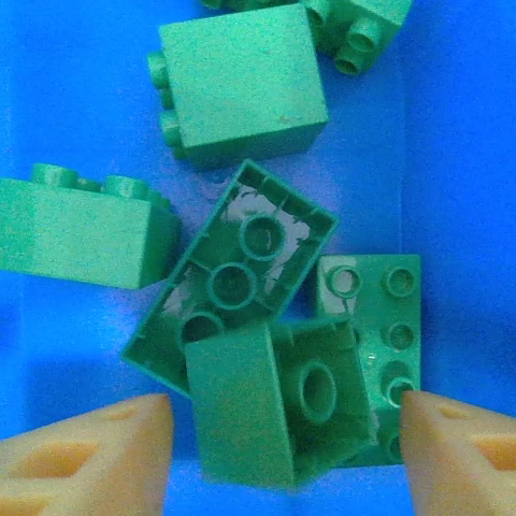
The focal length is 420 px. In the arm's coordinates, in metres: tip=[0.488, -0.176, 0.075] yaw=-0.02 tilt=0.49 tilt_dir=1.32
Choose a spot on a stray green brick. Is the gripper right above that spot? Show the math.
Stray green brick: at (241, 273)
Spot straight below the gripper: (284, 417)
Offset right in the image ≈ -0.009 m
Offset up in the image ≈ 0.032 m
Image right, in the arm's axes = (cos(yaw), sin(yaw)) = (cos(-0.02), sin(-0.02)) = (1.000, -0.020)
Image up, in the arm's axes = (-sin(yaw), cos(yaw)) = (0.020, 1.000)
Move = offset right * image right + offset up * image up = -0.009 * (1.000, -0.020) + 0.032 * (0.020, 1.000) = (-0.008, 0.032) m
Target = tip + move = (0.488, -0.176) + (-0.008, 0.032) = (0.480, -0.144) m
Distance to move = sqrt((-0.008)^2 + 0.032^2) = 0.033 m
Lined up (within 0.02 m)? 0.033 >= 0.02, so no
